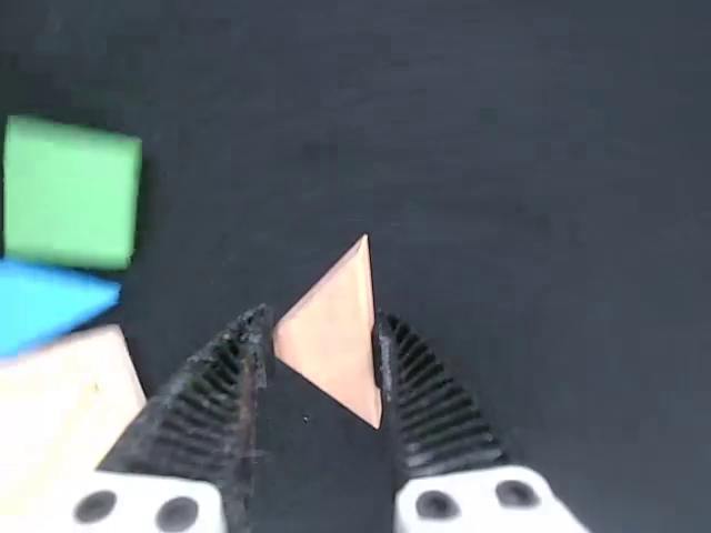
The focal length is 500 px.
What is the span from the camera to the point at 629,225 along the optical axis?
0.795 feet

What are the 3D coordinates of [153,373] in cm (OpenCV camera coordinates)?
(-7.4, 4.4, 19.3)

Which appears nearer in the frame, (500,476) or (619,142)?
(500,476)

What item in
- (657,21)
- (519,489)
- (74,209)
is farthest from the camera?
(657,21)

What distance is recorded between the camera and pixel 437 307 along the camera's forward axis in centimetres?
22.0

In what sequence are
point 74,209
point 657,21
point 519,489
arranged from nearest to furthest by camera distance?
point 519,489 < point 74,209 < point 657,21

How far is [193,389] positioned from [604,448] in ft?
0.789

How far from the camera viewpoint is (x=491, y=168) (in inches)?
8.49

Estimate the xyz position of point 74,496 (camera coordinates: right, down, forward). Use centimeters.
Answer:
(-4.0, 3.5, 7.4)

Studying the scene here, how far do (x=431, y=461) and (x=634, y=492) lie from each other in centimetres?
25.3

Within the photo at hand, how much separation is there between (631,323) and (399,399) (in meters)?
0.203

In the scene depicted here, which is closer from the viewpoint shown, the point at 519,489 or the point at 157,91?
the point at 519,489

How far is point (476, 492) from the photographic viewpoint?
0.076 meters

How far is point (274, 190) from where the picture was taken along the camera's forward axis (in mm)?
193

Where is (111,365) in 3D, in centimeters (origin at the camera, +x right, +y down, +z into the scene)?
(-8.6, 3.9, 18.4)

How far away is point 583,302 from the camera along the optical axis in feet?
0.796

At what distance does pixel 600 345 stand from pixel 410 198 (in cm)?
12.8

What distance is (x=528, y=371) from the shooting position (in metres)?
0.240

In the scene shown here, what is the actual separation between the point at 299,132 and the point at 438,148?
0.058 meters

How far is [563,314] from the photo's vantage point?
24.0 centimetres

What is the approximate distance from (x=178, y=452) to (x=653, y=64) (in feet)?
0.826

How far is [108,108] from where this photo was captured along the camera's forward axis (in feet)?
0.566

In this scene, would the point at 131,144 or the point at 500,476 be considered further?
the point at 131,144
